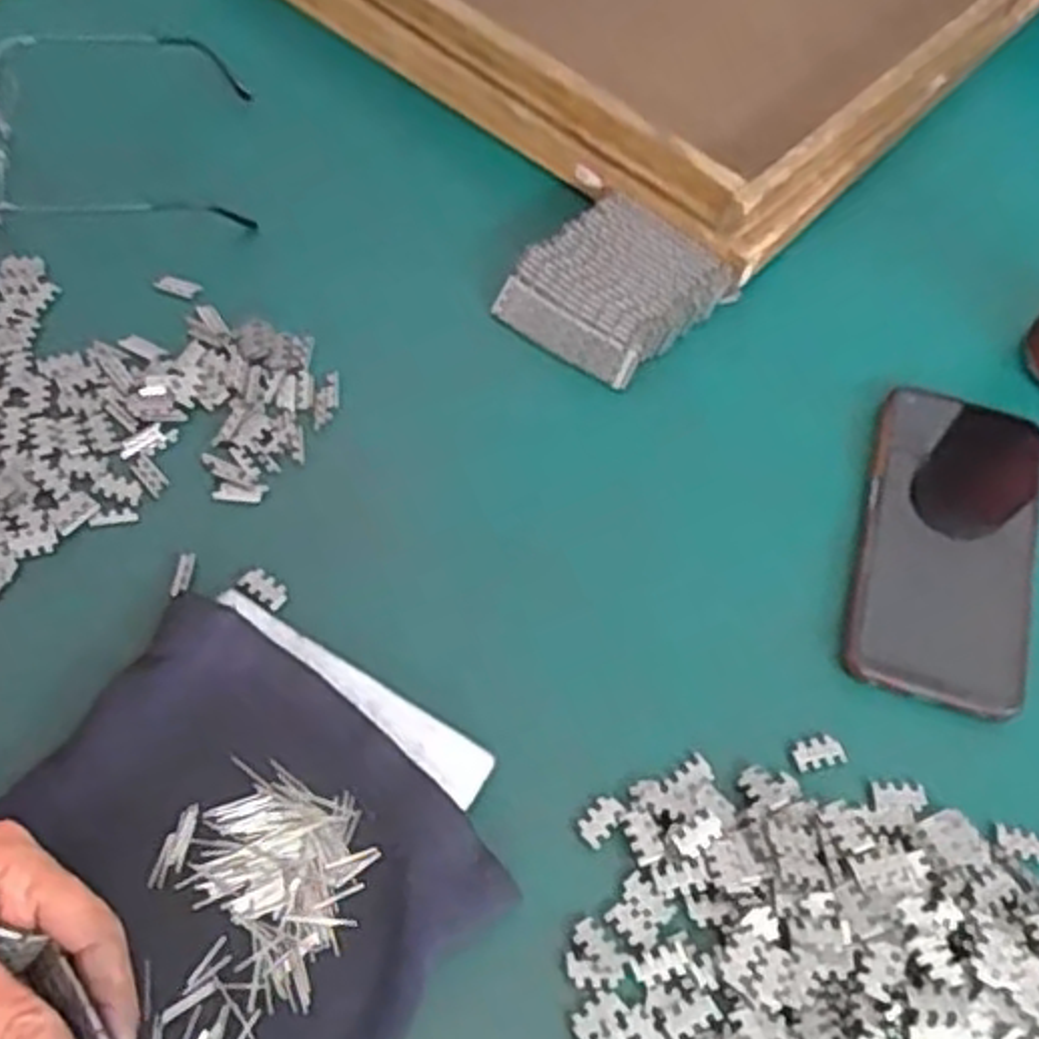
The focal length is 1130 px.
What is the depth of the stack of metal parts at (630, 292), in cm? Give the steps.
Edge pixels: (531, 245), (679, 339)
True size ≈ 8.9 cm
Size in the image = √((679 - 531)² + (339 - 245)²) = 175 px
Depth = focal length · true size / size in the image = 1130 · 8.9 / 175 = 57.5 cm
